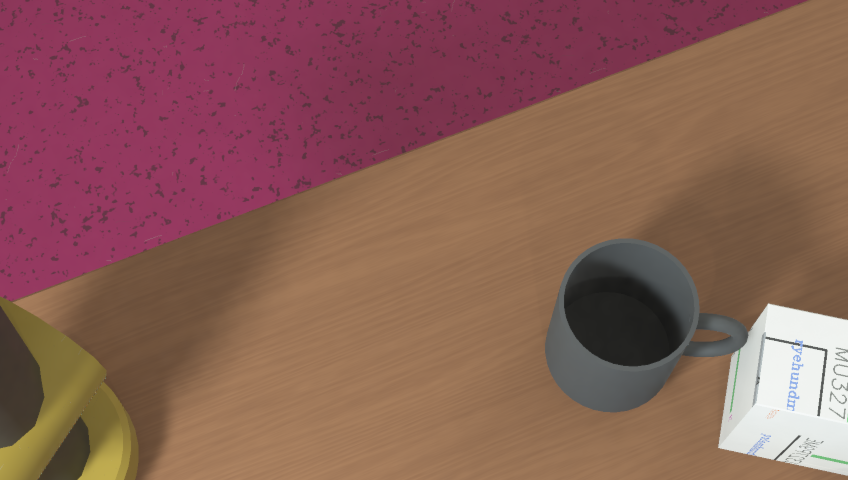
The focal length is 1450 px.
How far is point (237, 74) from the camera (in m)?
1.926
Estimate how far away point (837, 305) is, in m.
0.949
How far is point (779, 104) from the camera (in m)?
1.003
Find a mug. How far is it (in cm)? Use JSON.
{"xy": [628, 325], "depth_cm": 93.8}
